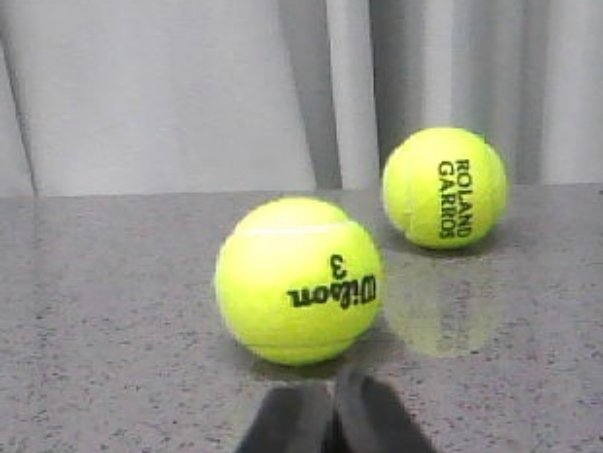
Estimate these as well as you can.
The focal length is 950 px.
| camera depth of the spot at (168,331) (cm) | 43.9 |
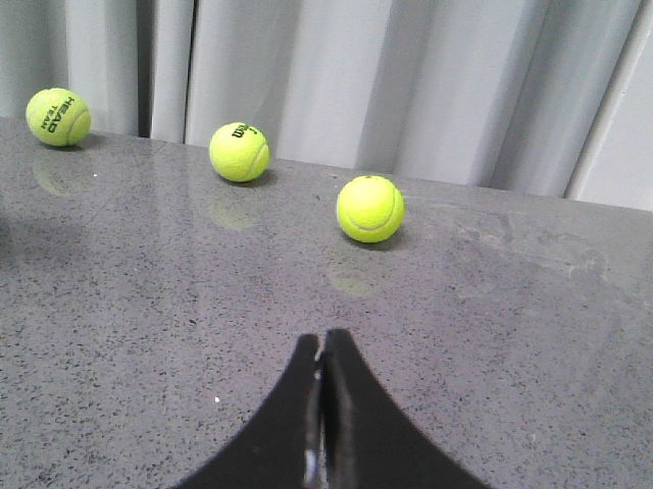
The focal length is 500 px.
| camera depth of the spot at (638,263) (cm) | 55.3 |
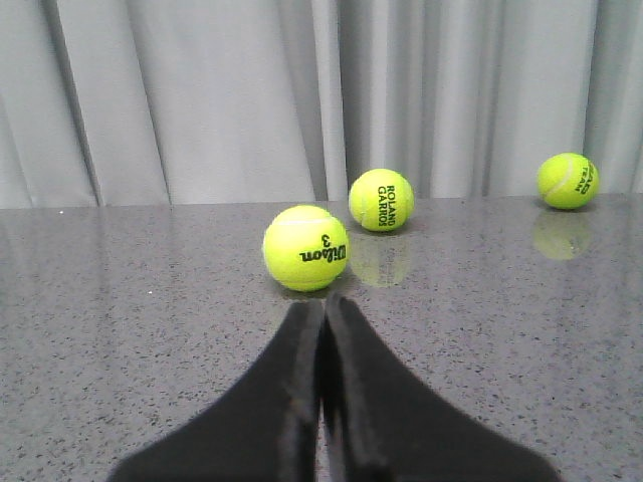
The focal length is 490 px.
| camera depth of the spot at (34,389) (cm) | 28.8 |
